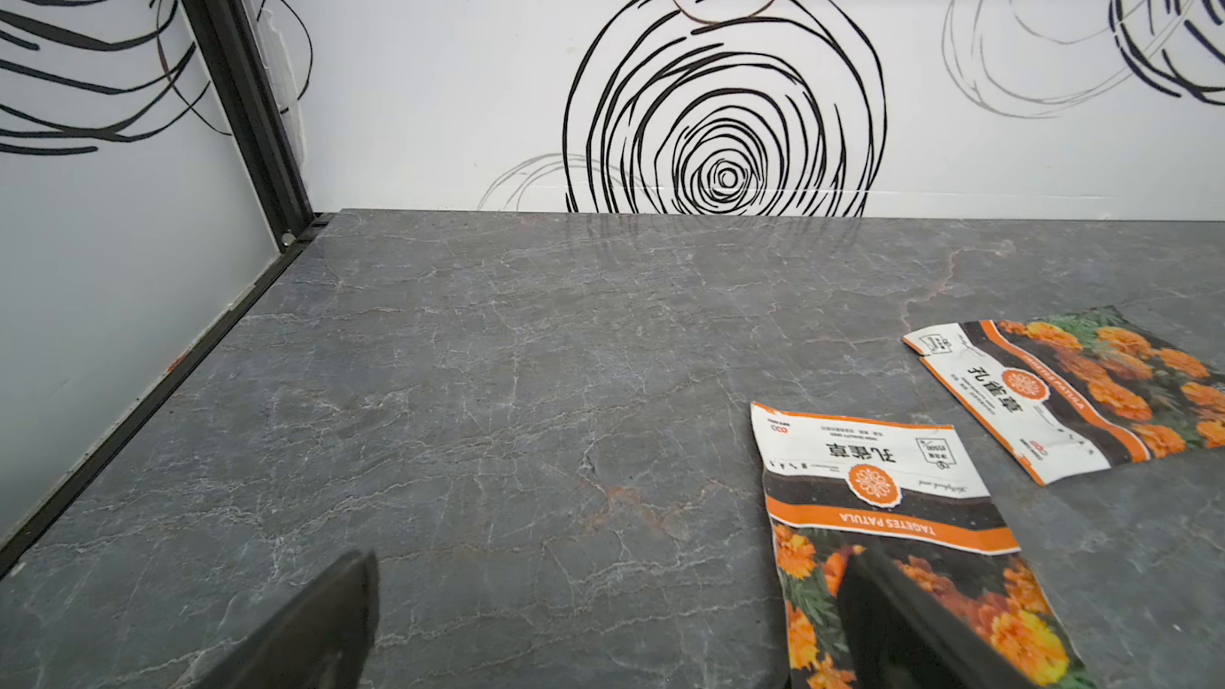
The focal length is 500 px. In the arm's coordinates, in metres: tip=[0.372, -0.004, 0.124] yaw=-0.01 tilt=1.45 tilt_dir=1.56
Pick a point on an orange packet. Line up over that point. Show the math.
Orange packet: at (897, 512)
Going straight down, the gripper lands: below the picture
Error right in the picture ≈ 0.140 m
Error up in the picture ≈ 0.091 m
Picture right, in the arm's axes = (cos(yaw), sin(yaw)) = (cos(-0.01), sin(-0.01)) = (1.000, -0.010)
Picture up, in the arm's axes = (-sin(yaw), cos(yaw)) = (0.010, 1.000)
Move = error right × picture right + error up × picture up = 0.140 × (1.000, -0.010) + 0.091 × (0.010, 1.000) = (0.141, 0.090) m
Goal = tip + move = (0.372, -0.004) + (0.141, 0.090) = (0.513, 0.086) m
Distance to move = √(0.141² + 0.090²) = 0.167 m
Lined up already (within 0.02 m)? 0.167 ≥ 0.02, so no
